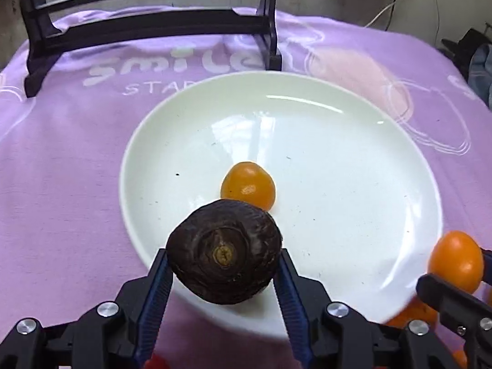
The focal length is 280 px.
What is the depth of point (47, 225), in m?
0.19
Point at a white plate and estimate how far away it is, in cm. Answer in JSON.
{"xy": [356, 211], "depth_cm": 20.7}
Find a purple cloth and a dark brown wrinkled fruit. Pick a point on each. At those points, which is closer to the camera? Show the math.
Purple cloth: pixel (14, 229), depth ≈ 18.7 cm
Dark brown wrinkled fruit: pixel (224, 250), depth ≈ 10.3 cm
Depths: 10.3 < 18.7
Closer to the camera: dark brown wrinkled fruit
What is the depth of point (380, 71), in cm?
34.4
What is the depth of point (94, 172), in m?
0.23
